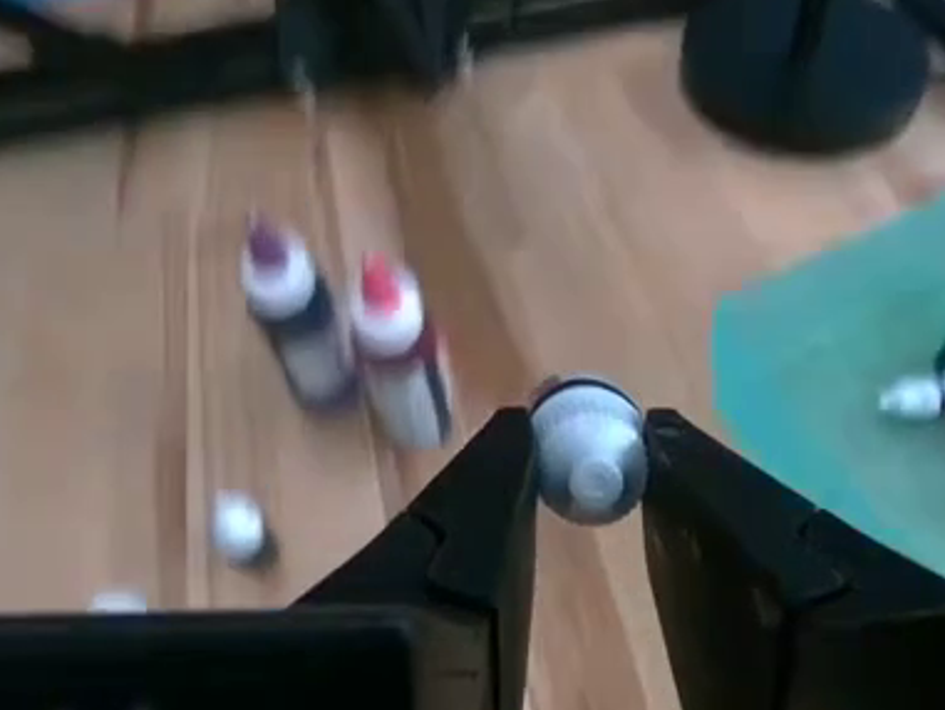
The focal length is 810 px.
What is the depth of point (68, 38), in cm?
47.6
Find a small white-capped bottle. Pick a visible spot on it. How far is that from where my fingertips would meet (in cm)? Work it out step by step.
Where the fingertips would meet: at (587, 440), depth ≈ 10.9 cm
Small white-capped bottle: at (584, 450), depth ≈ 9.8 cm
Forward = object depth - fingertip depth = 9.8 - 10.9 = -1.1 cm
Right of the fingertips ≈ -0.1 cm
Down from the fingertips ≈ -0.1 cm
Total distance = √(forward² + right² + down²) = √((-1.1)² + (-0.1)² + (-0.1)²) = 1.1 cm
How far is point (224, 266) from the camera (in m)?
0.446
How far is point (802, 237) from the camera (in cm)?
44.1
